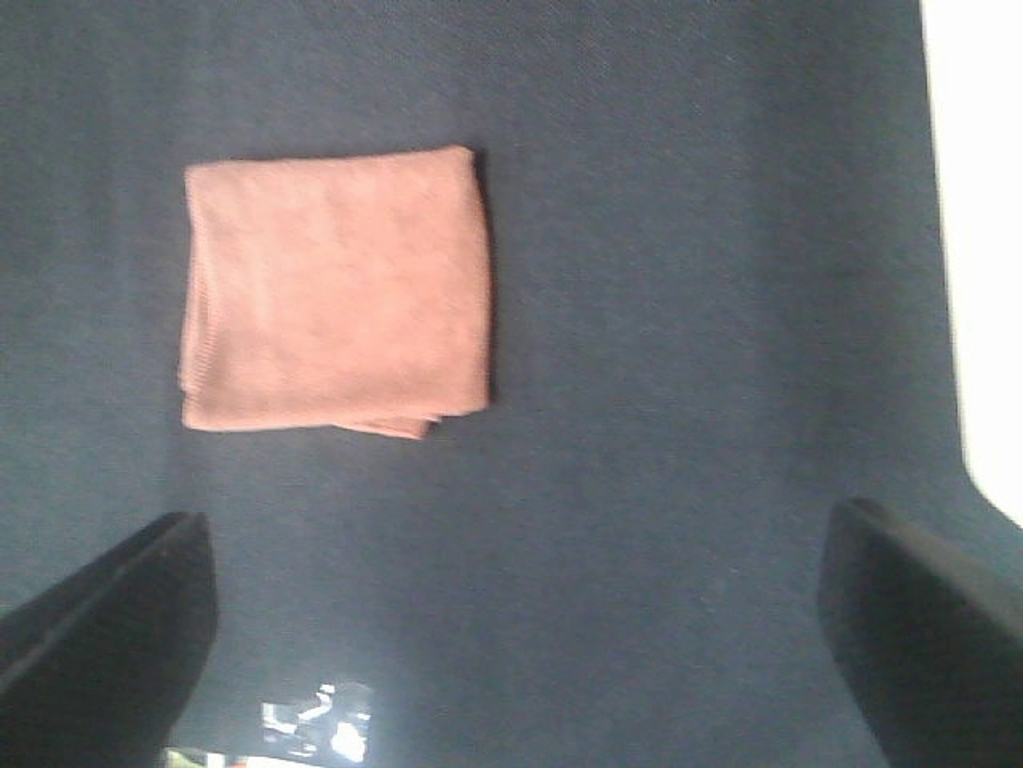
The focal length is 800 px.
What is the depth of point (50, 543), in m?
0.512
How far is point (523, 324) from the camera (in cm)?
42.9
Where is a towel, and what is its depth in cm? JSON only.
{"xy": [336, 288], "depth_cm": 45.0}
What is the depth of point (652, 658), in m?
0.404
